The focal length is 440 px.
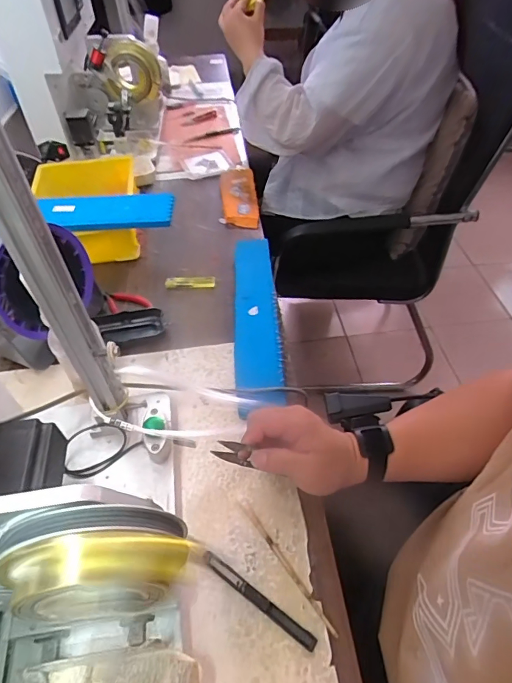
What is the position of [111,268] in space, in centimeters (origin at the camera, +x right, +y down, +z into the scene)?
(-24.4, -12.4, 73.5)

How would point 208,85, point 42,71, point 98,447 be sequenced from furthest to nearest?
point 208,85, point 42,71, point 98,447

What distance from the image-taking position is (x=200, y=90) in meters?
1.150

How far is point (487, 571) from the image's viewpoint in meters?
0.307

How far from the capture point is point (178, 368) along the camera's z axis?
596mm

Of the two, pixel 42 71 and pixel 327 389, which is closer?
pixel 42 71

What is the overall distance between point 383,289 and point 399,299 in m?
0.059

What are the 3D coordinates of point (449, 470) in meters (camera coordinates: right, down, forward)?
(0.207, 0.138, 0.465)

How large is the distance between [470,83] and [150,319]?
2.455 ft

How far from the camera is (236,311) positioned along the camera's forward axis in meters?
0.657

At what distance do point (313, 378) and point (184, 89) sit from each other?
90.1 centimetres

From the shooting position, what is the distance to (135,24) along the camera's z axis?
3.698ft

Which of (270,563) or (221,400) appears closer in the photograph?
(270,563)

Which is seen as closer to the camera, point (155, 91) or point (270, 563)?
point (270, 563)

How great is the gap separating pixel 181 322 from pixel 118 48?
1.893ft

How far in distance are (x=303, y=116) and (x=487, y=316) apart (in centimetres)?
109.9

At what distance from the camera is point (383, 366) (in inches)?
59.98

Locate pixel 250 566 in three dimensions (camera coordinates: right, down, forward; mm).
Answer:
(-5, 224, 435)

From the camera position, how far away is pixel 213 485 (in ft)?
1.593

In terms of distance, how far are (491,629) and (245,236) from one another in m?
0.645

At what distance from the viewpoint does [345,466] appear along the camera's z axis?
0.440 metres

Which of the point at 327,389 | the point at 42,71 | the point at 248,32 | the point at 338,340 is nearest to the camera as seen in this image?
the point at 42,71

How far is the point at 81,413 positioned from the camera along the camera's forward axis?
535 mm
